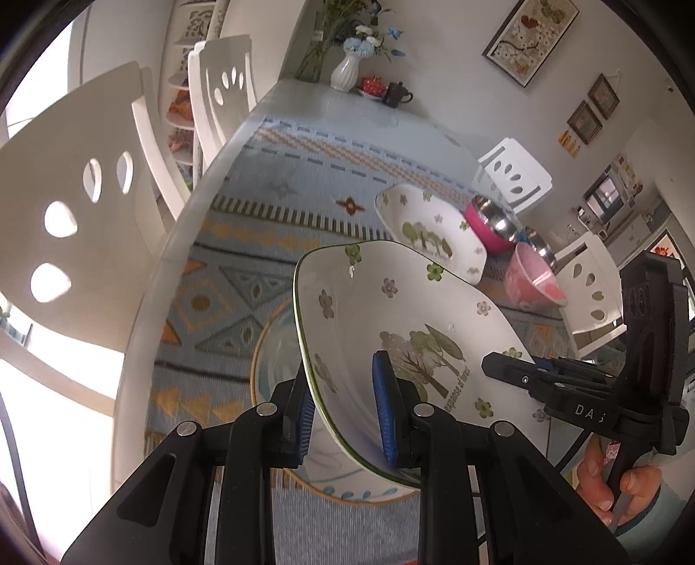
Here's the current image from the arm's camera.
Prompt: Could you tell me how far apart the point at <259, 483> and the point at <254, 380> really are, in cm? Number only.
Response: 13.4

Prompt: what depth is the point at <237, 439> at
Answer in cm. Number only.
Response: 6.1

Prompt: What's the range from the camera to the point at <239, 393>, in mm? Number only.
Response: 191

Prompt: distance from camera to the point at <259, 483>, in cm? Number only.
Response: 4.7

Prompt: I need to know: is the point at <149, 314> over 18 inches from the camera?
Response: no

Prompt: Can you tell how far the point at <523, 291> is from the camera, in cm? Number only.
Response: 36.6

